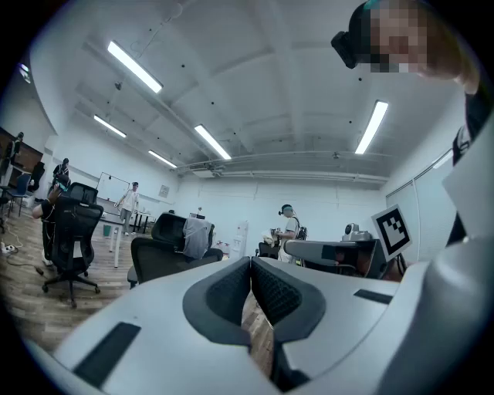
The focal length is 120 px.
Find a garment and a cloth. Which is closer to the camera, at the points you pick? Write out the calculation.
Garment: at (294, 221), depth ~ 223.2 cm
Cloth: at (196, 229), depth ~ 47.6 cm
Depths: 47.6 < 223.2
Closer to the camera: cloth
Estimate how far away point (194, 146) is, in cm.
371.6
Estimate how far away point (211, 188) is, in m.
4.44
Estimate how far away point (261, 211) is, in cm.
358.5
